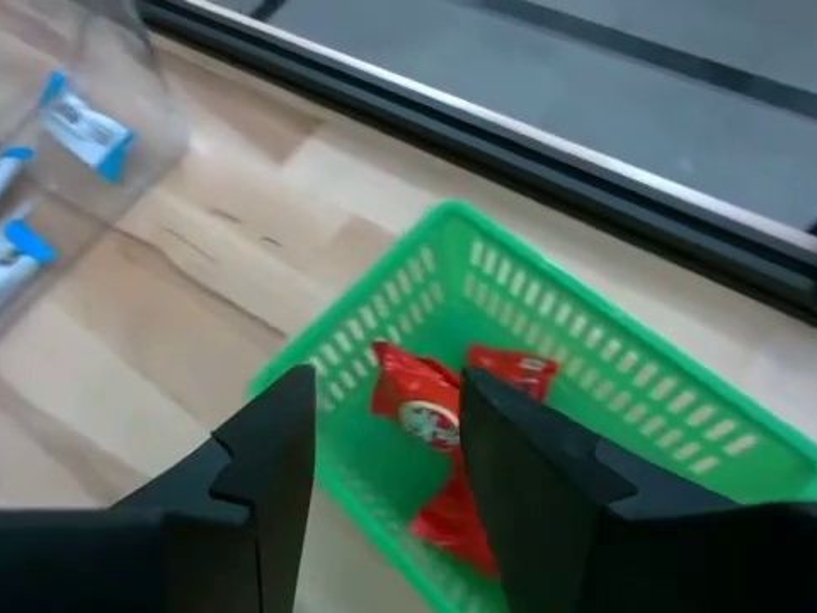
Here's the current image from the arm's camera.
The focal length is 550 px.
Question: If the gripper slid straight sideways into the black bar located at x=719, y=247, which side of the black bar located at x=719, y=247, as the camera sees it, would not take the hit, left or right?
Answer: Right

Question: Where would you grab the black bar located at x=719, y=247, its left or right side, to pull it out toward the nearest side edge of the image?
Answer: Right

